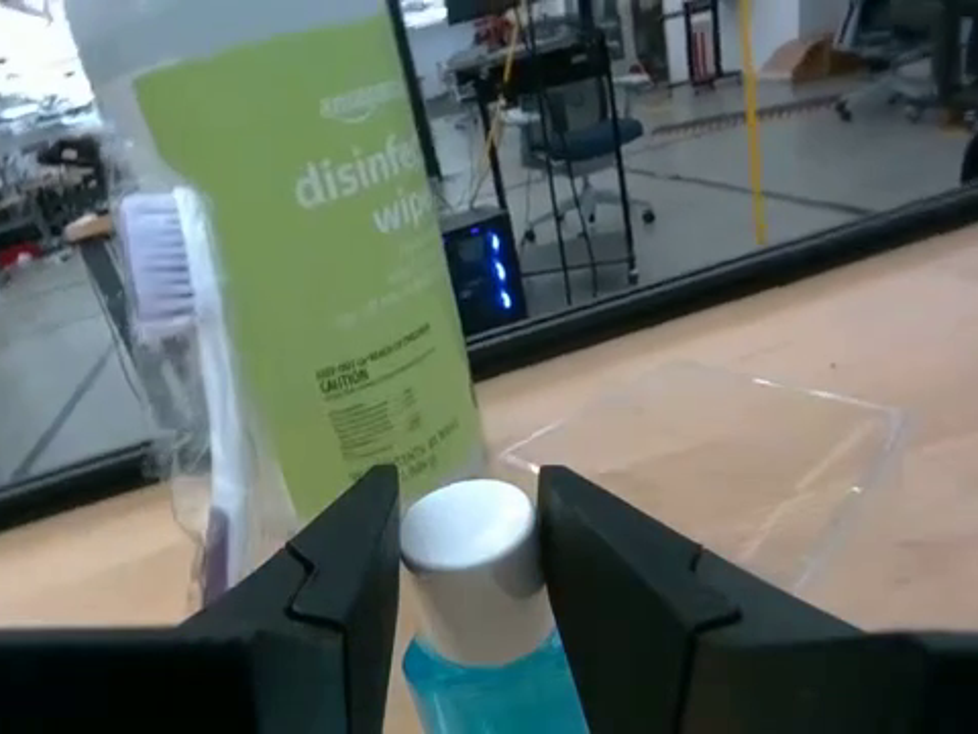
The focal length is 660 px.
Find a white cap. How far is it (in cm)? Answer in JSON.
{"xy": [471, 522], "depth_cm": 10.2}
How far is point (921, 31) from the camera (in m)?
3.879
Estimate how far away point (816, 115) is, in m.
4.231
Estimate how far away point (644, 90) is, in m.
5.368
